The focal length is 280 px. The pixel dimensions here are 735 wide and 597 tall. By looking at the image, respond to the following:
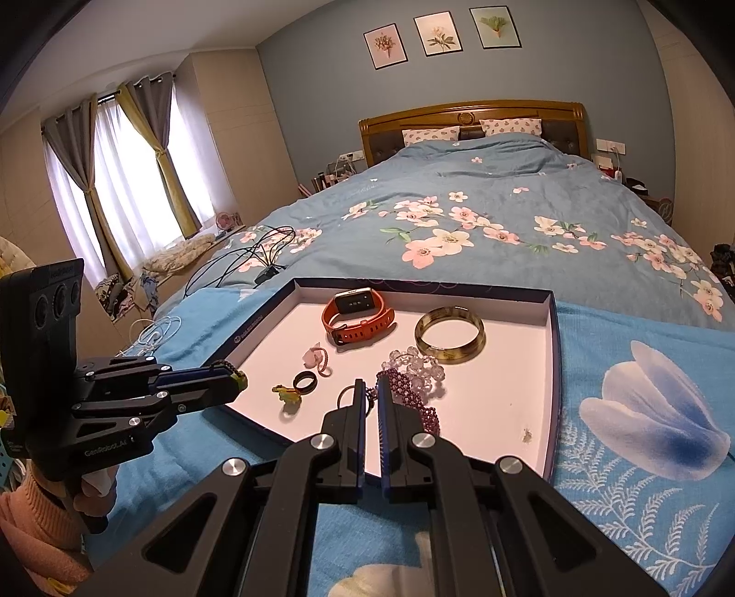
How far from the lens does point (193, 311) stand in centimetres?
43.9

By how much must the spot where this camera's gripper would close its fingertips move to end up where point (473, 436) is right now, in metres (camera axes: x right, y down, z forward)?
(0.067, 0.041, 0.035)

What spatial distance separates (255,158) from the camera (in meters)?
2.243

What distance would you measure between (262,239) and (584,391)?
3.648ft

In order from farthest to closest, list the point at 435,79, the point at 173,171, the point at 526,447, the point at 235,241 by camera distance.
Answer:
1. the point at 173,171
2. the point at 435,79
3. the point at 235,241
4. the point at 526,447

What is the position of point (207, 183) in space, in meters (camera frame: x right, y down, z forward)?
(-1.557, -1.295, 2.170)

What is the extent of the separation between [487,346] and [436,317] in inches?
2.32

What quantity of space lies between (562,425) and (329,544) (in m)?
0.167

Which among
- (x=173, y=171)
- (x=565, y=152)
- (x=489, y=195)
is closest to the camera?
(x=489, y=195)

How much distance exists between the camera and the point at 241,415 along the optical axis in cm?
18.5

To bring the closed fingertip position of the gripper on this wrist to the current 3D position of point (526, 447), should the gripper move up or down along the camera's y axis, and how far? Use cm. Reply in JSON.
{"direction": "down", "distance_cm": 4.6}

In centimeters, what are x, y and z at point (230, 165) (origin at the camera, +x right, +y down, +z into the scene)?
(-124.5, -137.6, 205.0)

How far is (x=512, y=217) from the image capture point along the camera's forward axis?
2.178ft

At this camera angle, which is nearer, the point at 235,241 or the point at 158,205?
the point at 235,241

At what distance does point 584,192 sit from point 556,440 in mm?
1090

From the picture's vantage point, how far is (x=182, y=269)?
1846mm

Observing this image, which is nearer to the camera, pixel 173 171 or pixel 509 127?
pixel 509 127

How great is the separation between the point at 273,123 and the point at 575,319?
3.117 metres

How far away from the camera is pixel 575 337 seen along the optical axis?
0.647 ft

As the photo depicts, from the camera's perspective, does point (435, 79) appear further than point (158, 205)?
No

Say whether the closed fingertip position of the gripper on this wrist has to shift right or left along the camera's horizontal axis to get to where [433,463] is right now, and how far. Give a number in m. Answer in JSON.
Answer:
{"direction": "right", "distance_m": 0.017}

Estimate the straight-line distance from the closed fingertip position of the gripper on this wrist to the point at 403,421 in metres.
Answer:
0.040

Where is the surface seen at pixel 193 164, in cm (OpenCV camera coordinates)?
(-166.7, -145.7, 199.6)

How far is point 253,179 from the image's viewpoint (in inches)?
90.34

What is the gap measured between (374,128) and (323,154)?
26.08 inches

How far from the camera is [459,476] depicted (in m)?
0.062

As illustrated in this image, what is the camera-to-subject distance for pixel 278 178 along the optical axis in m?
2.531
